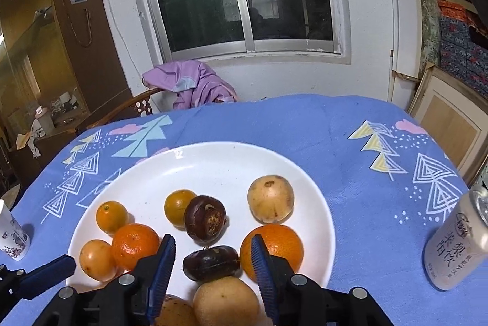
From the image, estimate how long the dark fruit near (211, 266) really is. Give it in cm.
Best guess, 4.1 cm.
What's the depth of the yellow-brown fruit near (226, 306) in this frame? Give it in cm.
11.9 cm, roughly.
